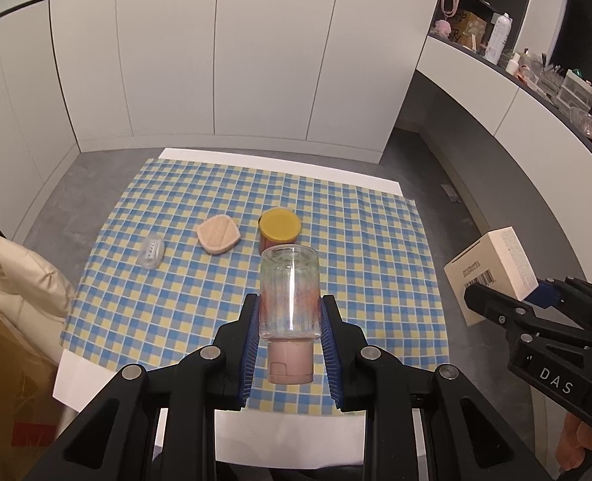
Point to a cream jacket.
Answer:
(2,264)

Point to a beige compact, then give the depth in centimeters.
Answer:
(218, 235), 38.1 centimeters

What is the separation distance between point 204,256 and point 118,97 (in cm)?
118.3

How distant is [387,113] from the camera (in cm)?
115.1

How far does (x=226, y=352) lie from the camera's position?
81mm

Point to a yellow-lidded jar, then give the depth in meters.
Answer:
[279,228], 0.352 meters

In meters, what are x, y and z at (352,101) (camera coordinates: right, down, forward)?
(0.272, -0.656, 1.104)

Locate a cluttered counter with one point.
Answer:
[547, 74]

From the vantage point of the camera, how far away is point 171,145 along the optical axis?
122.9 cm

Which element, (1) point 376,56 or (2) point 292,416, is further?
(1) point 376,56

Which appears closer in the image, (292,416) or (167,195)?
(292,416)

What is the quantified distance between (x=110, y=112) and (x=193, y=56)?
1.826 feet

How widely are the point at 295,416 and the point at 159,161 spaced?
0.527m

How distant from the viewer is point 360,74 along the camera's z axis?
984 mm

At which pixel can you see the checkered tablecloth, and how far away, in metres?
(375, 246), 0.438 metres

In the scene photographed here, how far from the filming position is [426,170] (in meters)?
1.493

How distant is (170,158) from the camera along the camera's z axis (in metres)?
0.498

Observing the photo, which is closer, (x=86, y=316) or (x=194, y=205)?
(x=86, y=316)

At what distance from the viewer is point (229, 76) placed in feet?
3.169

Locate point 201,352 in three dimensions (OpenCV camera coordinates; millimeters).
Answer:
(-31, 37, 76)

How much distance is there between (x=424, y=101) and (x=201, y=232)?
1930 millimetres

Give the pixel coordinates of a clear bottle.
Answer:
(289, 285)

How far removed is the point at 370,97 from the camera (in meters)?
1.081
